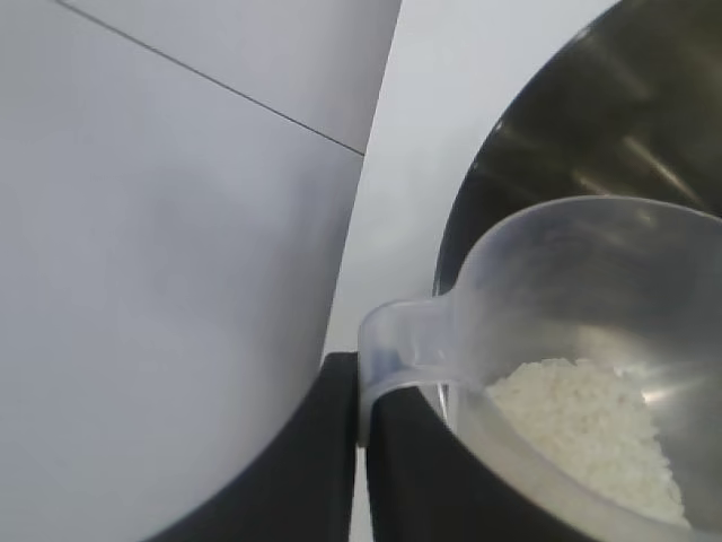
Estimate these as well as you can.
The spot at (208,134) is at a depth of 43.8 centimeters.
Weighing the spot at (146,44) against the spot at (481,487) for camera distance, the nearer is the spot at (481,487).
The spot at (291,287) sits 49.2 centimeters from the camera.
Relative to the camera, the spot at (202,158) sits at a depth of 43.5 centimeters.
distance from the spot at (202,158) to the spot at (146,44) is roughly 8.5 centimeters
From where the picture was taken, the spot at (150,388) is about 41.3 centimeters away.
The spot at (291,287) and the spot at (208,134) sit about 14.0 centimeters from each other.
